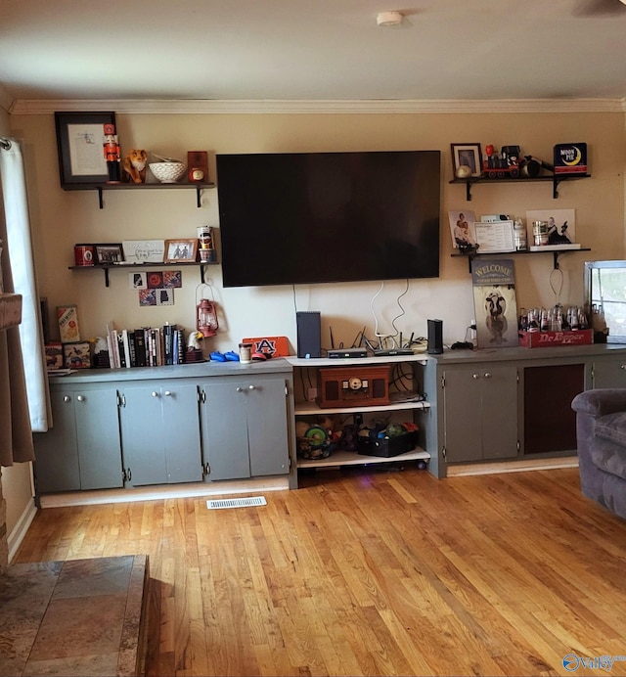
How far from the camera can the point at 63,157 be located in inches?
170

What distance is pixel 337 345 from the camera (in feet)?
15.6

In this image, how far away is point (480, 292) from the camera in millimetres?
4852

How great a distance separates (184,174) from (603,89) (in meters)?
2.74

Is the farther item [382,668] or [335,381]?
[335,381]

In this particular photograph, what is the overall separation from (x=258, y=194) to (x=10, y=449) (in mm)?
2204

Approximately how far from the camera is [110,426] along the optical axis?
4.12m

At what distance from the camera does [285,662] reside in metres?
2.50

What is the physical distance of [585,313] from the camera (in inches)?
192

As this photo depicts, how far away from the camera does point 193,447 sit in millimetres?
4203

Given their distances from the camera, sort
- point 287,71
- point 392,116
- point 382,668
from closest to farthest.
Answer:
point 382,668 → point 287,71 → point 392,116

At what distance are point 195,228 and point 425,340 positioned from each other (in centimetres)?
169

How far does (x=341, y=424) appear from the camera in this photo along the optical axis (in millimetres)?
4871

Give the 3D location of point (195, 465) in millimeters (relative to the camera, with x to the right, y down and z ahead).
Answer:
(-698, 750, 4211)

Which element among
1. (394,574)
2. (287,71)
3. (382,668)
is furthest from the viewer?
(287,71)

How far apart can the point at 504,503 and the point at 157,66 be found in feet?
9.84

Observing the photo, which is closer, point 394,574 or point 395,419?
point 394,574

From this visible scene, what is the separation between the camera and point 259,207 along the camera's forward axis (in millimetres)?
4461

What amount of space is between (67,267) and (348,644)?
294 centimetres

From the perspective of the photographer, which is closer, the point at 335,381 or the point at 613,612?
the point at 613,612

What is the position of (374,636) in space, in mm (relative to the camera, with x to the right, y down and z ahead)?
(227, 1106, 2643)

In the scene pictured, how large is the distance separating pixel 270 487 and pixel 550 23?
2.92 meters

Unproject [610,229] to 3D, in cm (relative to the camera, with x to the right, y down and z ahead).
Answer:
(210, -77, 502)
